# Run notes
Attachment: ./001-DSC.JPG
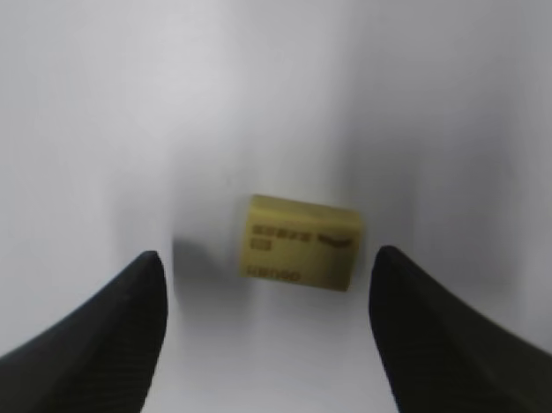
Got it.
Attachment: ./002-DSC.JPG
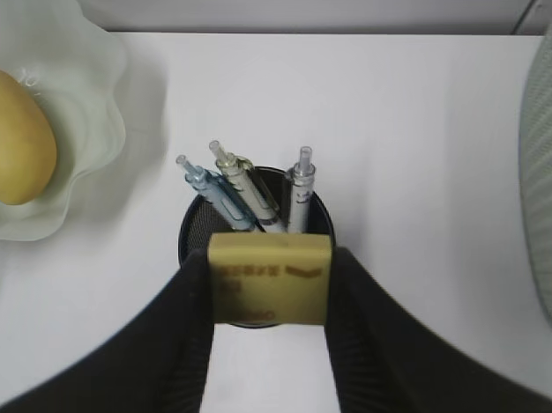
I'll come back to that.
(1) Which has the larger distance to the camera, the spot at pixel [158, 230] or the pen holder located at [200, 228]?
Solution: The spot at pixel [158, 230].
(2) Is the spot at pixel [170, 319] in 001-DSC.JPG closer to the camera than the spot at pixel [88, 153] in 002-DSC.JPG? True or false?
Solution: True.
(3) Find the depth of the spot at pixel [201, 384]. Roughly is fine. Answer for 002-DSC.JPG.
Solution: 10 cm.
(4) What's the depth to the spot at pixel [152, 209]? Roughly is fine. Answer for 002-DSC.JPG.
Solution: 34 cm.
